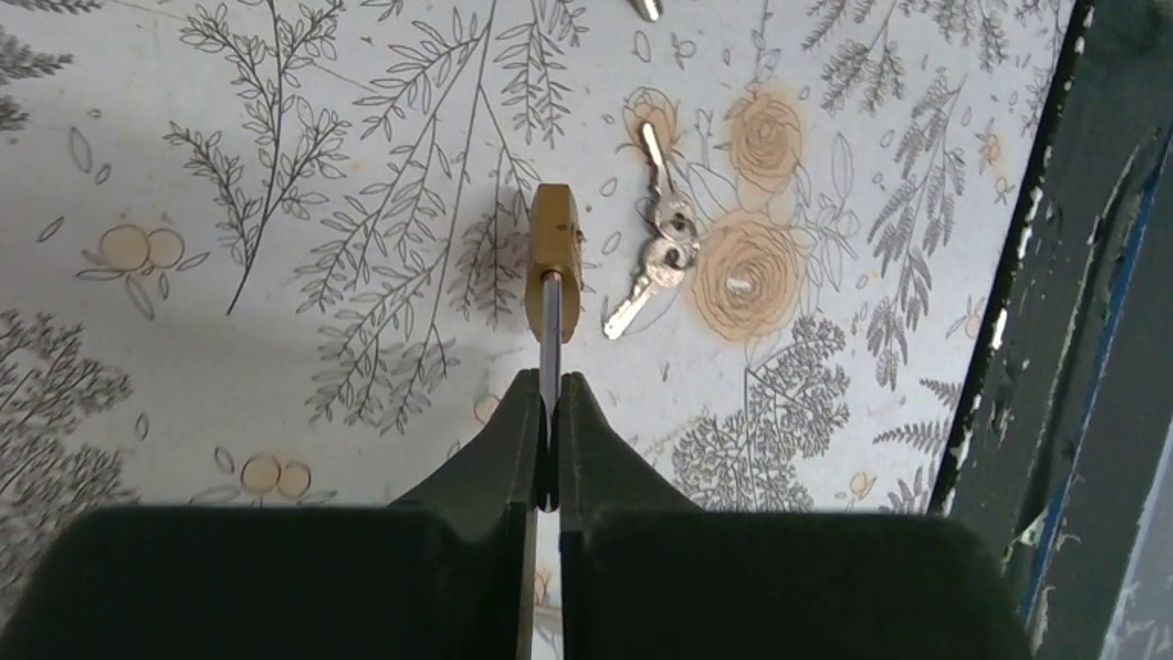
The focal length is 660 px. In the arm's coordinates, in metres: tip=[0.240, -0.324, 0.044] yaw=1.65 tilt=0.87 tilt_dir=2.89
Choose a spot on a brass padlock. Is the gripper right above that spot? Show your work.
Brass padlock: at (553, 254)
Going straight down, the gripper lands at: (511, 361)
Offset right in the picture ≈ -0.002 m
Offset up in the picture ≈ 0.029 m
Picture right, in the arm's axes = (cos(yaw), sin(yaw)) = (cos(1.65), sin(1.65)) = (-0.079, 0.997)
Picture up, in the arm's axes = (-sin(yaw), cos(yaw)) = (-0.997, -0.079)
Move = offset right × picture right + offset up × picture up = -0.002 × (-0.079, 0.997) + 0.029 × (-0.997, -0.079) = (-0.029, -0.004) m
Target = tip + move = (0.240, -0.324) + (-0.029, -0.004) = (0.211, -0.328) m
Length of the move = √((-0.029)² + (-0.004)²) = 0.029 m
Lined up (within 0.02 m)? 0.029 ≥ 0.02, so no
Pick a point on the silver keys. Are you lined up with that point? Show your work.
Silver keys: at (655, 254)
Going straight down, the gripper lands at: (511, 361)
Offset right in the picture ≈ 0.041 m
Offset up in the picture ≈ 0.030 m
Picture right, in the arm's axes = (cos(yaw), sin(yaw)) = (cos(1.65), sin(1.65)) = (-0.079, 0.997)
Picture up, in the arm's axes = (-sin(yaw), cos(yaw)) = (-0.997, -0.079)
Move = offset right × picture right + offset up × picture up = 0.041 × (-0.079, 0.997) + 0.030 × (-0.997, -0.079) = (-0.033, 0.039) m
Target = tip + move = (0.240, -0.324) + (-0.033, 0.039) = (0.207, -0.285) m
Length of the move = √((-0.033)² + 0.039²) = 0.051 m
Lined up (within 0.02 m)? 0.051 ≥ 0.02, so no
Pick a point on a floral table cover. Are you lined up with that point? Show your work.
Floral table cover: at (217, 310)
Going straight down, the gripper lands at: (511, 361)
Offset right in the picture ≈ -0.071 m
Offset up in the picture ≈ 0.016 m
Picture right, in the arm's axes = (cos(yaw), sin(yaw)) = (cos(1.65), sin(1.65)) = (-0.079, 0.997)
Picture up, in the arm's axes = (-sin(yaw), cos(yaw)) = (-0.997, -0.079)
Move = offset right × picture right + offset up × picture up = -0.071 × (-0.079, 0.997) + 0.016 × (-0.997, -0.079) = (-0.010, -0.072) m
Target = tip + move = (0.240, -0.324) + (-0.010, -0.072) = (0.230, -0.396) m
Length of the move = √((-0.010)² + (-0.072)²) = 0.073 m
Lined up (within 0.02 m)? 0.073 ≥ 0.02, so no
